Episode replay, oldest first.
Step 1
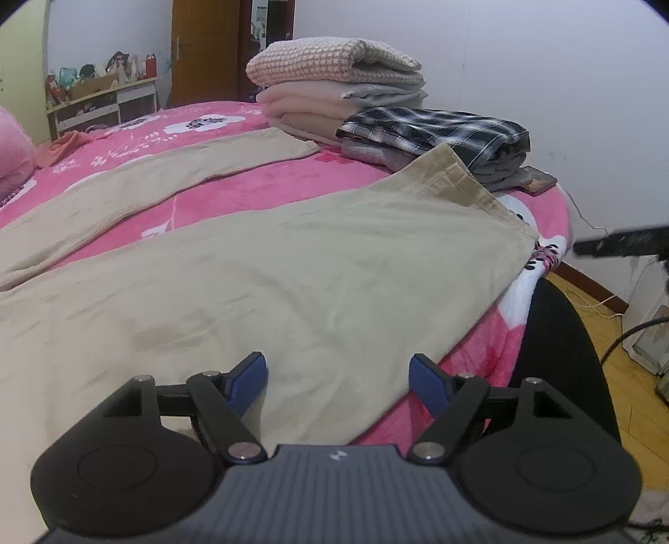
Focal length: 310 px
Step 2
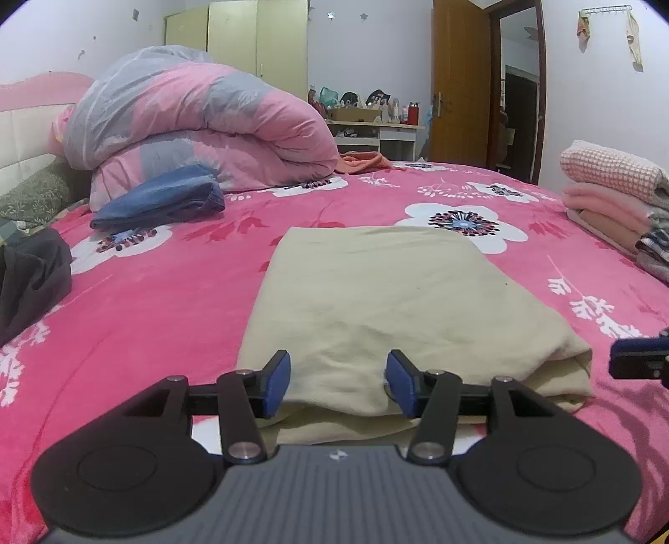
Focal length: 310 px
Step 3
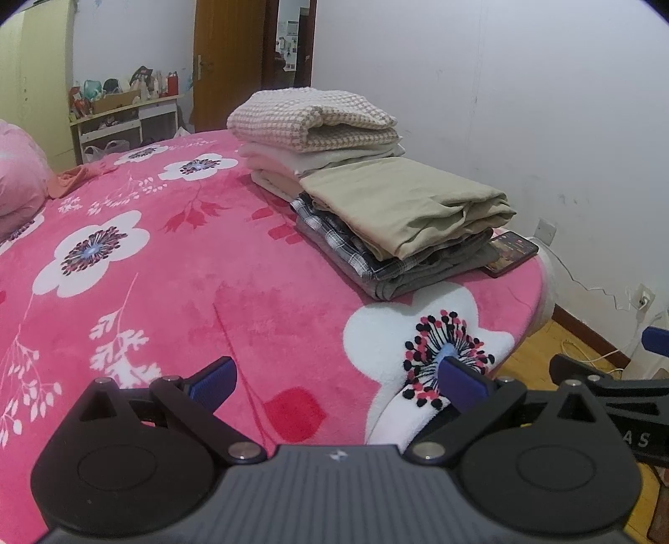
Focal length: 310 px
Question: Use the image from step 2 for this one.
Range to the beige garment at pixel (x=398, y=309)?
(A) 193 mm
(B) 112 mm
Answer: A

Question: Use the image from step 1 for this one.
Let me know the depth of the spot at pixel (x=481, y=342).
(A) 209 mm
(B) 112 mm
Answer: A

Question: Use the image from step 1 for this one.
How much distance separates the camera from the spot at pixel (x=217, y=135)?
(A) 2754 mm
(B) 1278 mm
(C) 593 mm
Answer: C

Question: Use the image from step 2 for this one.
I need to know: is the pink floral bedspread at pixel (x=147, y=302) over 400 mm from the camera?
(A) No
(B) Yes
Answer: A

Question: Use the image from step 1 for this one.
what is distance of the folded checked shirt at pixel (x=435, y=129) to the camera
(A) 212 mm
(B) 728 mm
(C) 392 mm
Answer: C

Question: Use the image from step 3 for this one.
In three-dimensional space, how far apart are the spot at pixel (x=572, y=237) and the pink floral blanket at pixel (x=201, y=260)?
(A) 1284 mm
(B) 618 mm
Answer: A

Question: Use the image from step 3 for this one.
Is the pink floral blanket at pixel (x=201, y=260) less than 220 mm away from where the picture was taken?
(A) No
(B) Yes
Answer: A

